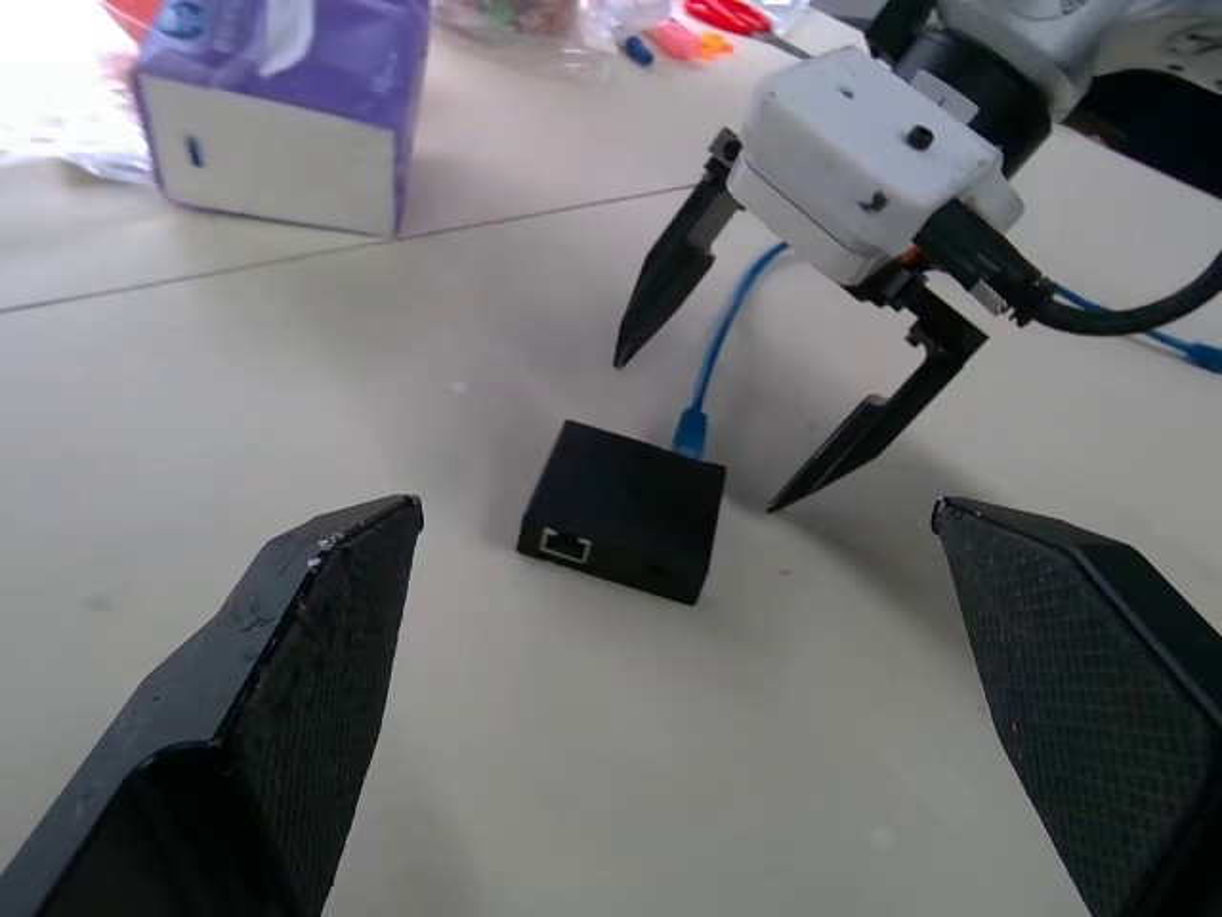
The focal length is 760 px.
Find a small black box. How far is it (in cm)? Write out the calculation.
Pixel: (621, 511)
Endpoints: (538, 484), (713, 538)
Apparent size = sqrt((713 - 538)^2 + (538 - 484)^2) = 183 px
Physical size ≈ 5.5 cm
Depth = focal length * physical size / apparent size = 760 * 5.5 / 183 = 22.8 cm
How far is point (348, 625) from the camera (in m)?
0.077
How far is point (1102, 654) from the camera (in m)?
0.068
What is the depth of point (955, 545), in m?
0.099
